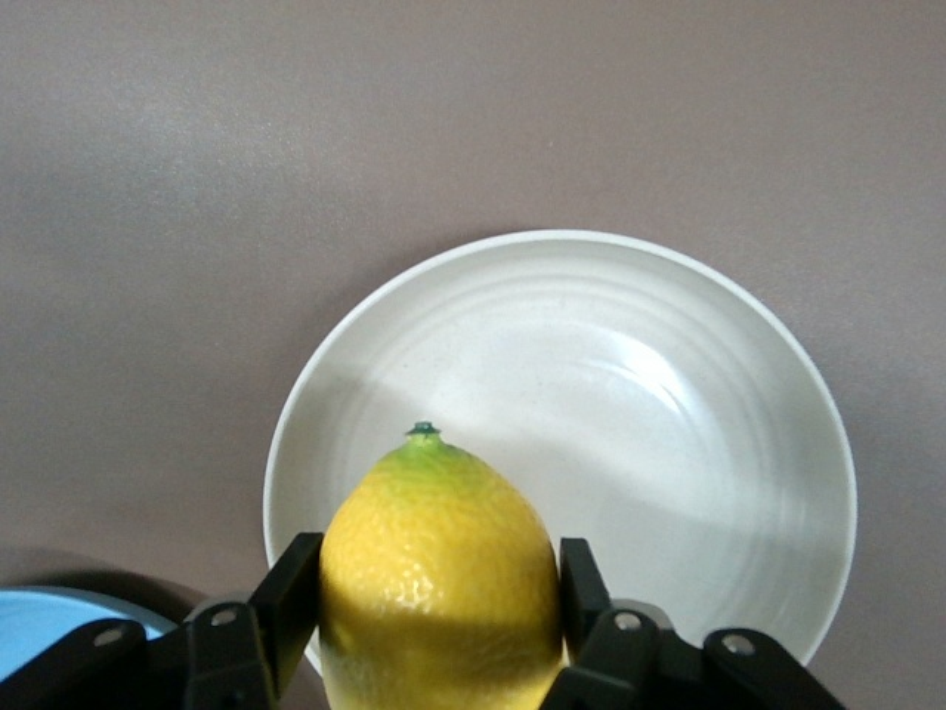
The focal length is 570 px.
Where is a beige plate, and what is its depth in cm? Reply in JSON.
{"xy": [665, 385], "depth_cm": 20.2}
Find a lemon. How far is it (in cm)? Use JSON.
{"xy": [439, 570], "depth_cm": 12.3}
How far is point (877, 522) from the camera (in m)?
0.213
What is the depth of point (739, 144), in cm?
19.5
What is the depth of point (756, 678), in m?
0.095
